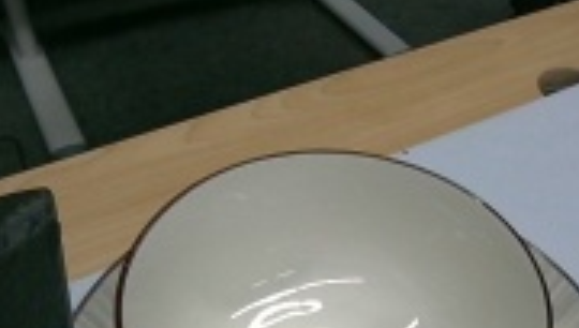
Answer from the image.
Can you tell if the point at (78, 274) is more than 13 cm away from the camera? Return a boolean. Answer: true
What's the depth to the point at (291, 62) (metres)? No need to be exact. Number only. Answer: 1.63
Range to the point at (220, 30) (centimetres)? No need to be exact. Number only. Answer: 174
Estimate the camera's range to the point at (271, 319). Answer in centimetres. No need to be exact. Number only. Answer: 24
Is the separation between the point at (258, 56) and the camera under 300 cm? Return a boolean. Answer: true
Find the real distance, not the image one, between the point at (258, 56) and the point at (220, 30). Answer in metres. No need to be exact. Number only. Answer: 0.15
